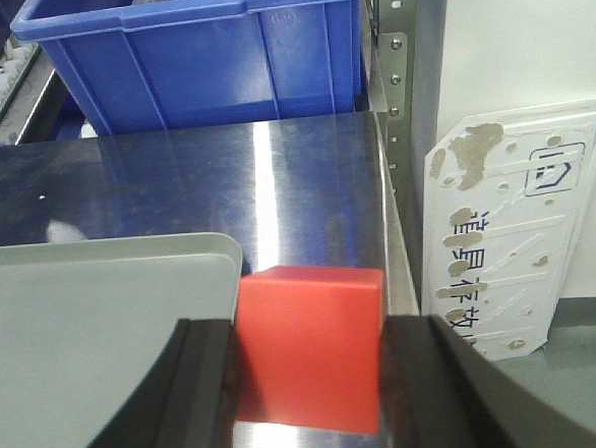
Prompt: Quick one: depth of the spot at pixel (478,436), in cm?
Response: 7.7 cm

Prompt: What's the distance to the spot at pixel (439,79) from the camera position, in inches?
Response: 30.6 in

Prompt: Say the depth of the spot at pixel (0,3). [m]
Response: 0.836 m

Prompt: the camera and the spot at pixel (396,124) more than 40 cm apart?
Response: yes

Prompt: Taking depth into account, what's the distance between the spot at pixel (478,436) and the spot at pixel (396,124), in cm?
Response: 71.3 cm

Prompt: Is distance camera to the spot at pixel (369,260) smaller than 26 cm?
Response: no

